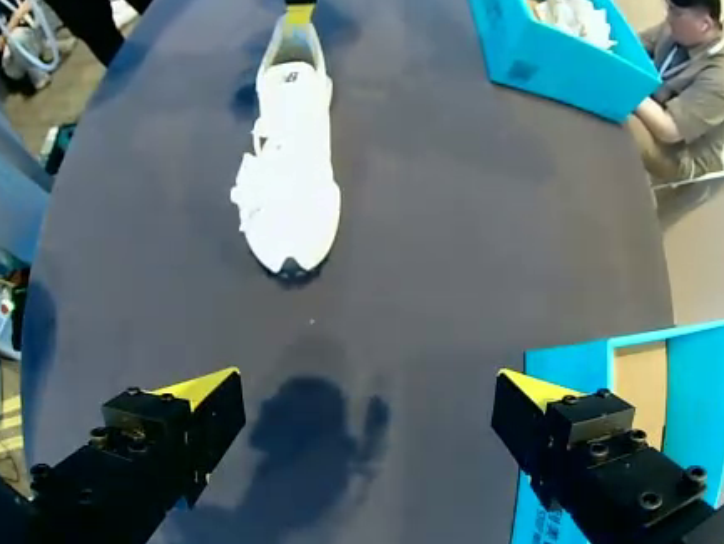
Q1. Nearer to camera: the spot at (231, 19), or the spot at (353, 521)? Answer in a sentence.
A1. Out of the spot at (231, 19) and the spot at (353, 521), closest to the camera is the spot at (353, 521).

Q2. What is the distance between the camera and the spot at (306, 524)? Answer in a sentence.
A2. The spot at (306, 524) lies at roughly 0.304 m from the camera.

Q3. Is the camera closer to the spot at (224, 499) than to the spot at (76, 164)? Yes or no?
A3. Yes.

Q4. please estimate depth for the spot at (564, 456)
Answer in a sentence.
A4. From the viewpoint of this photo, the spot at (564, 456) is 0.066 m away.

